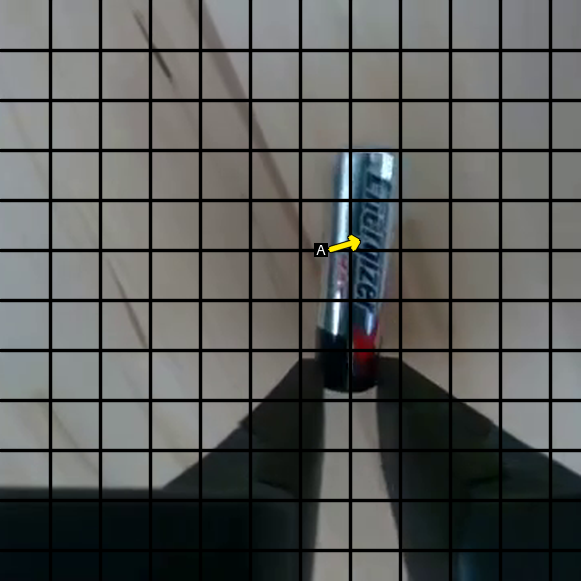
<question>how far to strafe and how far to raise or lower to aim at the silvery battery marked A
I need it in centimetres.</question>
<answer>right by 0.1 cm, up by 3.1 cm</answer>
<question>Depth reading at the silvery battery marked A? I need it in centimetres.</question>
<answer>9.9 cm</answer>
